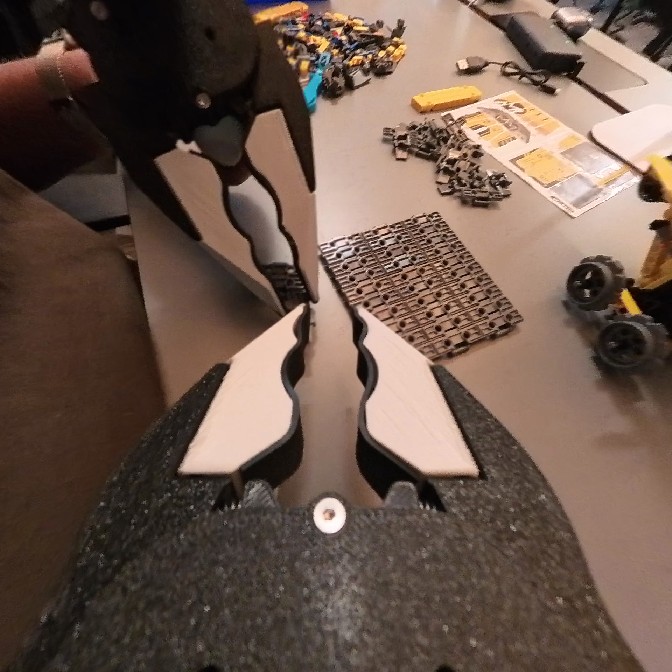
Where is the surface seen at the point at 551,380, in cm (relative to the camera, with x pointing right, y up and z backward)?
(14.8, -3.1, -19.4)

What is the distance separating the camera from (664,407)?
19.0 centimetres

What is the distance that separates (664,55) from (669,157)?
298.4 centimetres

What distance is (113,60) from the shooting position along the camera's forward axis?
0.119 m

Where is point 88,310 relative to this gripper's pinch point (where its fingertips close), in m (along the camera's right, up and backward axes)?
(-0.153, 0.001, -0.022)

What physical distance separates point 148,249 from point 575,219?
0.380 metres

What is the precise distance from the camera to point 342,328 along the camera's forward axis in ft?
0.662

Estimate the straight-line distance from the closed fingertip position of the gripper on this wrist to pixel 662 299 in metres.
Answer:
0.218

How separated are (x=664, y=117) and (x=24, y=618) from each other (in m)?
0.696

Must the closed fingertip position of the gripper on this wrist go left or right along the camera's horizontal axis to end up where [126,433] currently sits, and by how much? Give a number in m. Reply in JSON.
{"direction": "left", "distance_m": 0.110}

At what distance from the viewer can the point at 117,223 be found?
32.8cm

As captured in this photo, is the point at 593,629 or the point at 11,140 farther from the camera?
the point at 11,140

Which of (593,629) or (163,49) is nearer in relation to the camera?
(593,629)

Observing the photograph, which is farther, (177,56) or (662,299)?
(662,299)

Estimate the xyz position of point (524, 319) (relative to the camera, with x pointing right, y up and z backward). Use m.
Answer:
(0.144, 0.013, -0.215)

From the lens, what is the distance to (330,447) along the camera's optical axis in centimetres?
16.7

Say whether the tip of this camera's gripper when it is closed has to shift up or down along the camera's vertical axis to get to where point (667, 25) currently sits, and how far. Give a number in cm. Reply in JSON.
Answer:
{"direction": "up", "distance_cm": 151.9}

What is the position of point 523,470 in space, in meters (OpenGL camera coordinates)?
(0.042, -0.030, -0.064)

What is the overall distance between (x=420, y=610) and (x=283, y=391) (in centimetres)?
5.6

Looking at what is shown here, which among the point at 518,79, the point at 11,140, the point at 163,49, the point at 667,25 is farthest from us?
the point at 667,25

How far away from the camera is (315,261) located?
6.88 inches

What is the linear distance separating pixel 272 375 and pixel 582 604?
0.265 ft

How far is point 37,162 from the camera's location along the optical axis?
248mm

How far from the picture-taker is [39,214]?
203 millimetres

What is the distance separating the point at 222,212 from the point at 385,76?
1.201ft

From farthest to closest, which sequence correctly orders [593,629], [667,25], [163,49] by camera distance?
[667,25], [163,49], [593,629]

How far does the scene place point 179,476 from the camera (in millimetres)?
62
